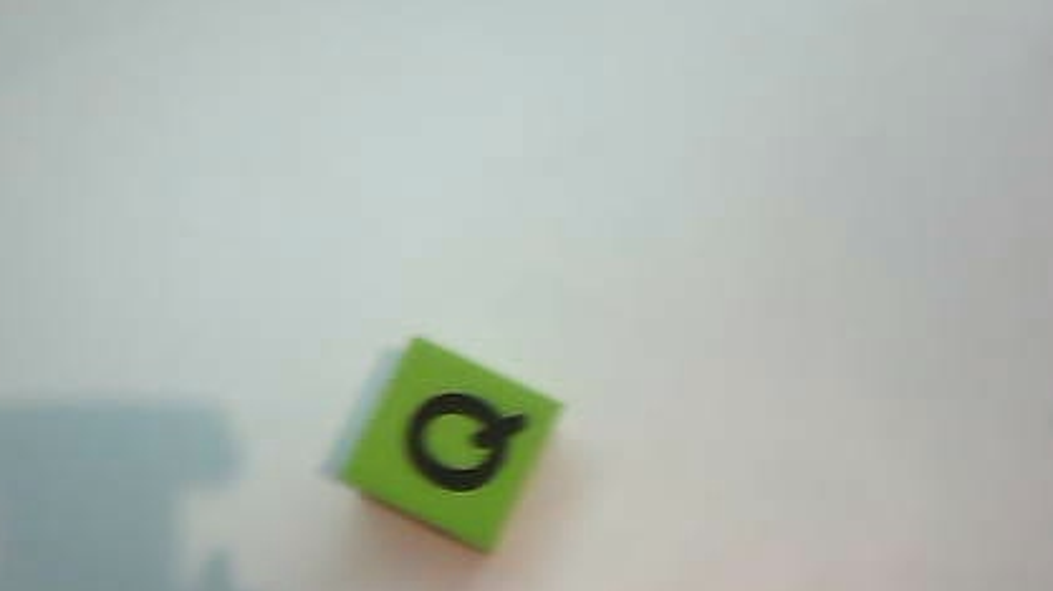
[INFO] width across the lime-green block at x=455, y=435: 4.9cm
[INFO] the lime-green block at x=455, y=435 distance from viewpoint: 34.5cm
